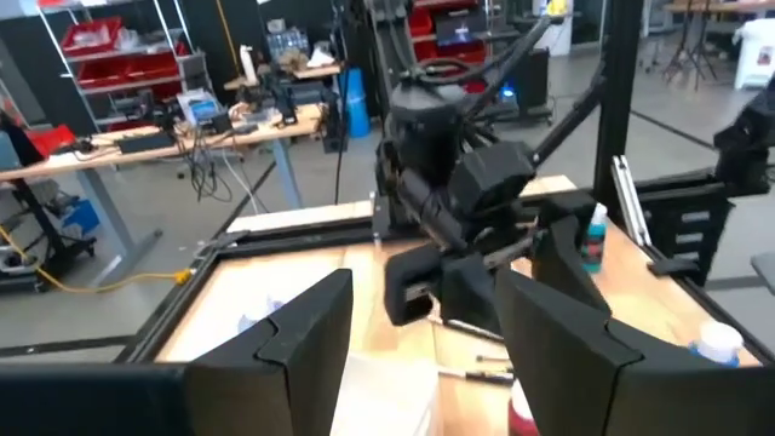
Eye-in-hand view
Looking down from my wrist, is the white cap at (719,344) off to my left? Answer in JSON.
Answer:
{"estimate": false}
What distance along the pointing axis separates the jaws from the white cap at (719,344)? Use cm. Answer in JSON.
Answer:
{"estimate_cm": 16.9}
